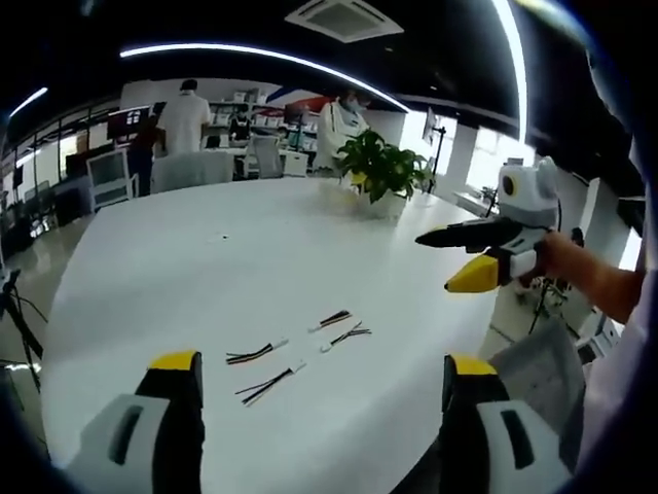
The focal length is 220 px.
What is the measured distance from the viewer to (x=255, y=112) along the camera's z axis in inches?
179.12

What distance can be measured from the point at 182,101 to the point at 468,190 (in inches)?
251.75

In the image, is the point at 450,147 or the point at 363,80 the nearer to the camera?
the point at 363,80

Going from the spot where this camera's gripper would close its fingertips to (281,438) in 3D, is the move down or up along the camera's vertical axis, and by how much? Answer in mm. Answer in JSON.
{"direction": "down", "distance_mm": 145}

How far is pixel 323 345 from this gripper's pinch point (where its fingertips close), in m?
0.188

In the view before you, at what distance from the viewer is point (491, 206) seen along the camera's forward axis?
7.890ft

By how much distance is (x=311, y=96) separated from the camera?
5043mm

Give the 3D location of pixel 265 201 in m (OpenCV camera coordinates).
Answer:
(-0.244, -0.213, 0.812)

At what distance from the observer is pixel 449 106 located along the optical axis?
13.641 ft

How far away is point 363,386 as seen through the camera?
0.242m

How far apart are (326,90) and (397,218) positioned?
6149 mm

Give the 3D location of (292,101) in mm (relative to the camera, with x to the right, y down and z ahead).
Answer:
(-1001, -4355, 4962)

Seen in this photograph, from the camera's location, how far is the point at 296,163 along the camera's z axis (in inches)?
126.94

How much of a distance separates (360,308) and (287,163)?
10.618ft

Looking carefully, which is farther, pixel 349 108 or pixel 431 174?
pixel 349 108

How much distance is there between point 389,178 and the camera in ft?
2.393

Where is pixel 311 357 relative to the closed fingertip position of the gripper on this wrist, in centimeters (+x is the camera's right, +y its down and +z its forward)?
(-2.0, 8.9, 14.8)

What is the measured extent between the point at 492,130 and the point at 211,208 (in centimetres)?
607.9

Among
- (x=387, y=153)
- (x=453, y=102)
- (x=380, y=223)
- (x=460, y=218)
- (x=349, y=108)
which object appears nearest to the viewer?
(x=387, y=153)

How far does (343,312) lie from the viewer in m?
0.361

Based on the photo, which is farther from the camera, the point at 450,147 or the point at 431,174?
the point at 450,147

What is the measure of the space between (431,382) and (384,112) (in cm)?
727.3

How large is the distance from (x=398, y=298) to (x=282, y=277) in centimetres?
23.7

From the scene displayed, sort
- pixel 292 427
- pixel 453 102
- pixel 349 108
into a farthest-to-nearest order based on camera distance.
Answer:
pixel 453 102, pixel 349 108, pixel 292 427

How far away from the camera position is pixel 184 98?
226.0cm

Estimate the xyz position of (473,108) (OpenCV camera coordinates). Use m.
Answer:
(3.464, -3.486, 3.369)

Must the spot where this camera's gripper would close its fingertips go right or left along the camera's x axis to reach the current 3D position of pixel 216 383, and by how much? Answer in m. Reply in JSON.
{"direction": "left", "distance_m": 0.133}
